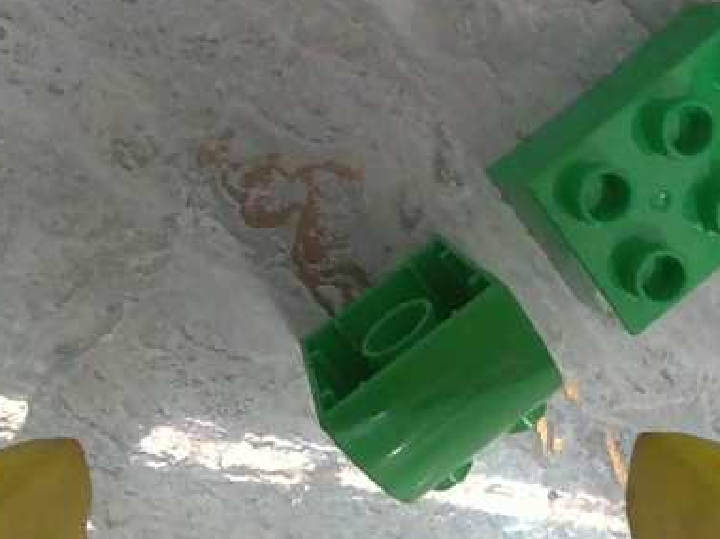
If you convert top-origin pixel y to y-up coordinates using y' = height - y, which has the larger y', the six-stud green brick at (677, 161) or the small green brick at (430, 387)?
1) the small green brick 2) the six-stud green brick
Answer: 2
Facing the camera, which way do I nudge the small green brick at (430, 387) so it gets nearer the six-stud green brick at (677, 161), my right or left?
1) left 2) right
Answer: 1
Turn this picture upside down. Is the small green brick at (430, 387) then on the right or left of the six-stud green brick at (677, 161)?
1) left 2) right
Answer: 2
